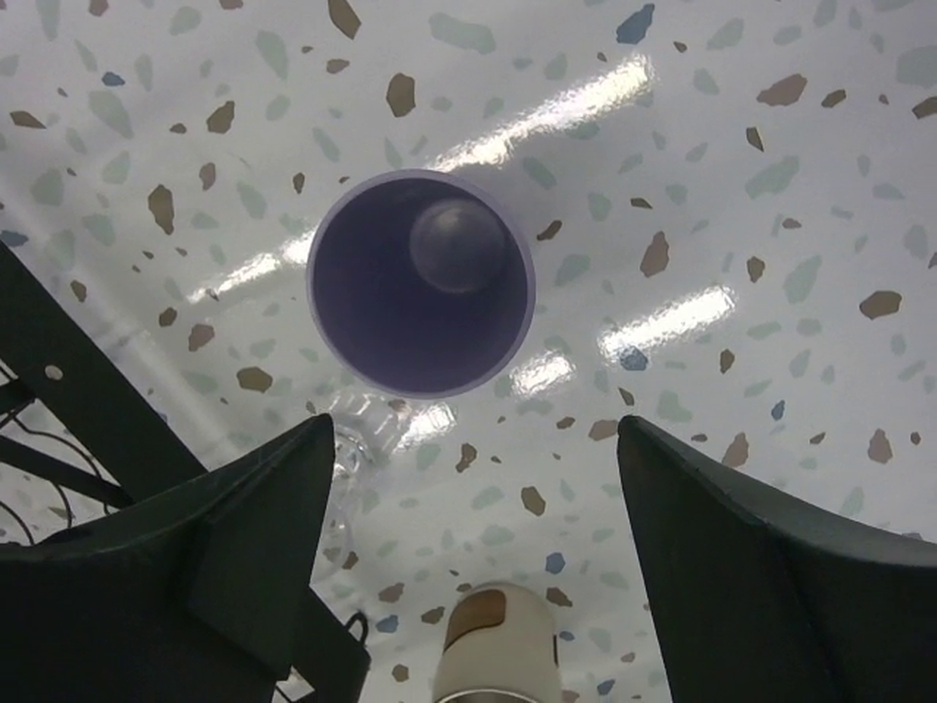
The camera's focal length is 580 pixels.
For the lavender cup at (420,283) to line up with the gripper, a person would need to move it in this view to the right.
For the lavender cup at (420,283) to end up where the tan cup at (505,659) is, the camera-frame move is 4.4 cm right, 19.4 cm down and 0.1 cm back.
